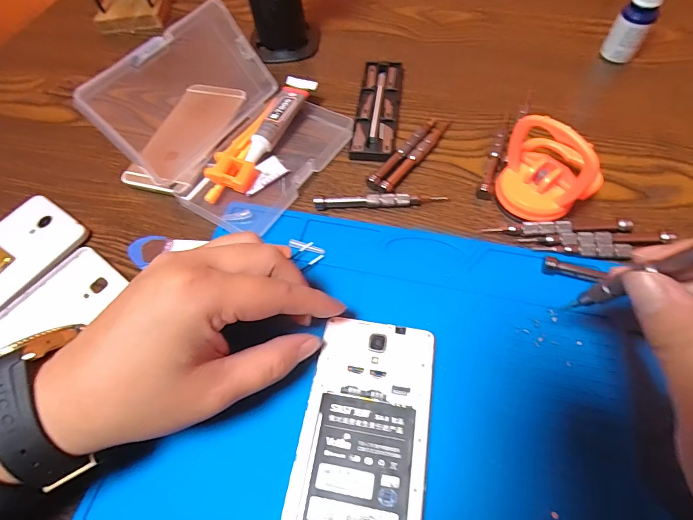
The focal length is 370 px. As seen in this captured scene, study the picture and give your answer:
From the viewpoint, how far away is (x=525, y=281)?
0.253 m

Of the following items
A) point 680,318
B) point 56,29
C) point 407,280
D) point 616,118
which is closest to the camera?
point 680,318

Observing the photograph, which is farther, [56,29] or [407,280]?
[56,29]

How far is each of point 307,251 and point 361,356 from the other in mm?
89

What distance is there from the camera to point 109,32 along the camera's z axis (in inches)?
17.72

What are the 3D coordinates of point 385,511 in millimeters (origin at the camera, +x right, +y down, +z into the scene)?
(20, 130, 193)

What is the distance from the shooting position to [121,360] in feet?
0.536

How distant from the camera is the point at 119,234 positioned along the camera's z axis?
30.2cm

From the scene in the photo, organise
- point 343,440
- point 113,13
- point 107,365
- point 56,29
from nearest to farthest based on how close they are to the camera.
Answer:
point 107,365 → point 343,440 → point 113,13 → point 56,29

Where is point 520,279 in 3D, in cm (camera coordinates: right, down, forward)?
(11.9, 1.3, 25.4)

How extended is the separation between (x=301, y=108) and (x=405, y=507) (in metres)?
0.323

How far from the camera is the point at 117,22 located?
45.8 centimetres

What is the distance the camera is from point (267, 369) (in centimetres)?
19.9

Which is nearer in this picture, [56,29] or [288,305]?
[288,305]

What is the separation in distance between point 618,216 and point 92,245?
404 millimetres

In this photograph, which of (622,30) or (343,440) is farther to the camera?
(622,30)

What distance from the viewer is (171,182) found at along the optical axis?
12.09 inches

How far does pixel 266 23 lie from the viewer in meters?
0.384

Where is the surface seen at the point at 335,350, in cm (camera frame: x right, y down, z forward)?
(-0.7, 5.6, 23.2)

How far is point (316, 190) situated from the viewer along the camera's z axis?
0.310 m

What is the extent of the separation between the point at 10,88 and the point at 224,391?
51.3cm

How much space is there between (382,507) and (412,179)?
23.2 centimetres

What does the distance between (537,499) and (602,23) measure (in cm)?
45.3
